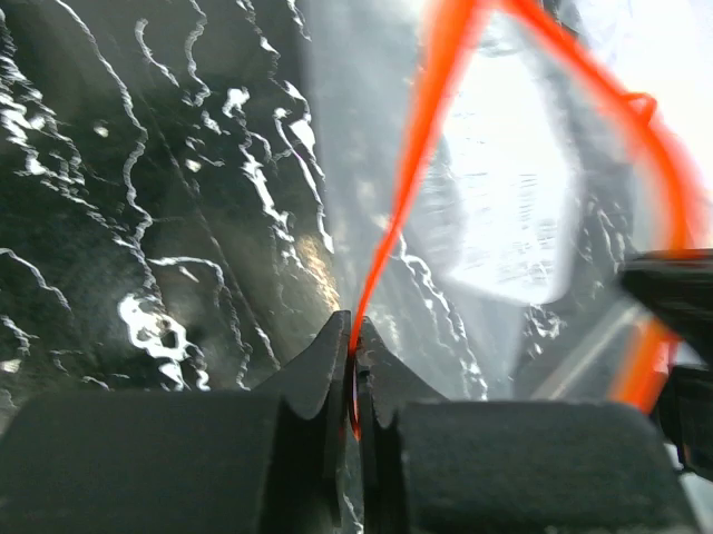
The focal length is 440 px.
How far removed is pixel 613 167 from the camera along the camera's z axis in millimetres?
502

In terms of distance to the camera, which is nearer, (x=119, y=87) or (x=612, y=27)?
(x=119, y=87)

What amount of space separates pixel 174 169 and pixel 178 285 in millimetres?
67

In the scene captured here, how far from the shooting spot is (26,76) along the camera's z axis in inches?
8.57

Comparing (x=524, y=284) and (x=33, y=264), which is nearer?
(x=33, y=264)

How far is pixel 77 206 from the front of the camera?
22.2cm

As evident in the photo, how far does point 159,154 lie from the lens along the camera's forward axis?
0.247 m

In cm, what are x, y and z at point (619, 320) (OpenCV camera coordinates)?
(28.7, 5.5, 47.2)

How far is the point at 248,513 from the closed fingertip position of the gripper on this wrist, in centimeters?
11.4

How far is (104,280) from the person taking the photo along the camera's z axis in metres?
0.224

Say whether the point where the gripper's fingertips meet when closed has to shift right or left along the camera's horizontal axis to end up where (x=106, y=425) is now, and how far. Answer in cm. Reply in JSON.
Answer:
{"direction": "left", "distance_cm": 1.7}

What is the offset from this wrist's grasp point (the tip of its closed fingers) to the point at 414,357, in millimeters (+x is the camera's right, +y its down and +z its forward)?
(44, 45, 174)

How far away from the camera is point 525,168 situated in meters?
0.425

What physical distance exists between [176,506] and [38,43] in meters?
0.280

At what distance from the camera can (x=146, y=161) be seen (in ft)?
0.796

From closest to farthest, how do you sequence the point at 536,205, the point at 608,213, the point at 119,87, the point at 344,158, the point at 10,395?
1. the point at 10,395
2. the point at 119,87
3. the point at 344,158
4. the point at 536,205
5. the point at 608,213

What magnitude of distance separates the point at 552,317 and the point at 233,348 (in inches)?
11.98

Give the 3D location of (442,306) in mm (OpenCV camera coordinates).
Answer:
(67, 28, 344)

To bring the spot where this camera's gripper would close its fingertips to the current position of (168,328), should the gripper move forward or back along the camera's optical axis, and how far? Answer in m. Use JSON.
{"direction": "forward", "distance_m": 0.089}

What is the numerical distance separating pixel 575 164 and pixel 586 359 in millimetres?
210

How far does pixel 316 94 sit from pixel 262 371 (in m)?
0.193

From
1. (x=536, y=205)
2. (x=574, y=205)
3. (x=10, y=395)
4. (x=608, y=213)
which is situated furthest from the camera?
(x=608, y=213)

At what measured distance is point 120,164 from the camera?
23.5 cm

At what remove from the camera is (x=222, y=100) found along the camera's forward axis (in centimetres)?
27.0

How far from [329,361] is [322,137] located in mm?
235

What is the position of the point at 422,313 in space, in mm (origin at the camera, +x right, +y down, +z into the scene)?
(49, 32, 332)

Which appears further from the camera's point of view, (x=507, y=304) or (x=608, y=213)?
(x=608, y=213)
